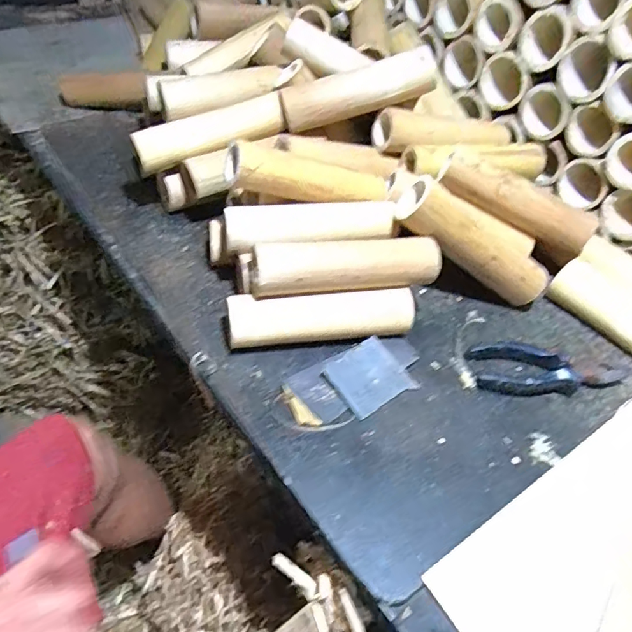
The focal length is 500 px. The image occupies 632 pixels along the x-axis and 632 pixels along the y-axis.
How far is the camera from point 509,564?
37.4cm

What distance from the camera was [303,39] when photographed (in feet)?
1.992

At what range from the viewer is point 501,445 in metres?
0.443

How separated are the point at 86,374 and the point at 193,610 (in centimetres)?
46.8

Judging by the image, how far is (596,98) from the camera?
1.836 ft

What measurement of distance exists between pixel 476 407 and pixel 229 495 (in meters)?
0.436

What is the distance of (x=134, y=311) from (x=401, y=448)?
0.687m

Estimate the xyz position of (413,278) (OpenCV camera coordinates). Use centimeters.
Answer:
(9.7, -3.7, 49.1)

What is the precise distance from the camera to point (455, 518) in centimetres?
39.0

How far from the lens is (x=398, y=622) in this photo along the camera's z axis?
0.339m

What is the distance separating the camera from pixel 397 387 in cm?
47.1

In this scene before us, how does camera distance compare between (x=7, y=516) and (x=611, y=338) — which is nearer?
(x=7, y=516)

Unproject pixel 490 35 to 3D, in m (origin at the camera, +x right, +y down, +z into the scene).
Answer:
(0.226, -0.362, 0.640)

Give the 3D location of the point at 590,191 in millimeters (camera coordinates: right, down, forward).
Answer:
(344, -156, 620)

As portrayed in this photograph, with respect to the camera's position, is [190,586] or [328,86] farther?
[190,586]

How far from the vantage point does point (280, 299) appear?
1.546 feet

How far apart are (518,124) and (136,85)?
0.583 meters

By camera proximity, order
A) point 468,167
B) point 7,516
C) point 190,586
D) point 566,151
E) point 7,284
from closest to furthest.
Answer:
point 7,516, point 468,167, point 566,151, point 190,586, point 7,284

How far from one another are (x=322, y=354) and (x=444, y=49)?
0.503 meters

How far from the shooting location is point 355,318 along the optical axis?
48.7cm

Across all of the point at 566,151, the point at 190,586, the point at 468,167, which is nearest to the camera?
the point at 468,167

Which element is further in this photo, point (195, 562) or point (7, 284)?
point (7, 284)

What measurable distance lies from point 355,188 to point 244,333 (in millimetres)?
199
